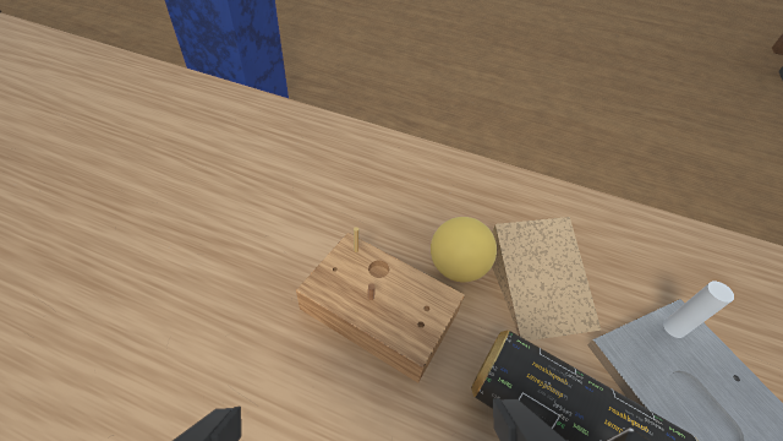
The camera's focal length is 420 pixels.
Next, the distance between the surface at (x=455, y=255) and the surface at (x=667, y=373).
around 18.3 centimeters
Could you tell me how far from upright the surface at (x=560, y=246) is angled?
around 68 deg
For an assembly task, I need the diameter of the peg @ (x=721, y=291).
around 1.8 centimeters
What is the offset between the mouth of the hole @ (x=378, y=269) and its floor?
around 0.8 centimeters
